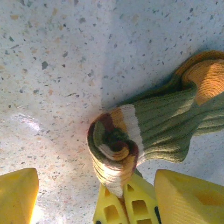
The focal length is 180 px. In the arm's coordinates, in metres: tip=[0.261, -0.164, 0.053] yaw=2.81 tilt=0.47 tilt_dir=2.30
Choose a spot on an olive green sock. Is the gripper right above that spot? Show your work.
Olive green sock: at (168, 126)
Going straight down, the gripper lands at: (70, 124)
Offset right in the picture ≈ 0.082 m
Offset up in the picture ≈ -0.024 m
Picture right, in the arm's axes = (cos(yaw), sin(yaw)) = (cos(2.81), sin(2.81)) = (-0.946, 0.326)
Picture up, in the arm's axes = (-sin(yaw), cos(yaw)) = (-0.326, -0.946)
Move = offset right × picture right + offset up × picture up = 0.082 × (-0.946, 0.326) + (-0.024) × (-0.326, -0.946) = (-0.070, 0.049) m
New position = tip + move = (0.261, -0.164) + (-0.070, 0.049) = (0.191, -0.115) m
Length of the move = √((-0.070)² + 0.049²) = 0.085 m
Lined up (within 0.02 m)? 0.085 ≥ 0.02, so no
